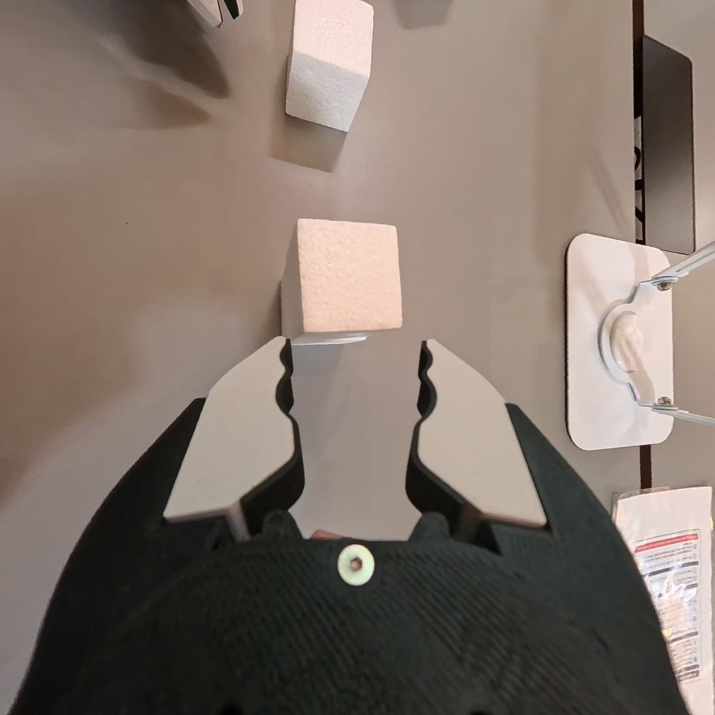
Looking through the camera, the top cube at (348,280) is about 13.2 cm away.
When the point at (69,482) and the plastic sleeve at (665,572) are compared by camera distance, the farther is the plastic sleeve at (665,572).
The distance from the camera to the metal bracket at (619,340) is 31.5 cm.
The estimated depth of the point at (60,192) from the camera is 18.1 cm.
